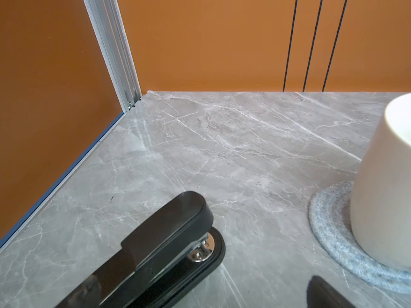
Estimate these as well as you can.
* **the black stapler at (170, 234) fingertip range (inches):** 2
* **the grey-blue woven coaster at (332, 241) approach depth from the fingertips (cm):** 8
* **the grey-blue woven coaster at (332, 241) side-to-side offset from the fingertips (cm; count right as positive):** 11
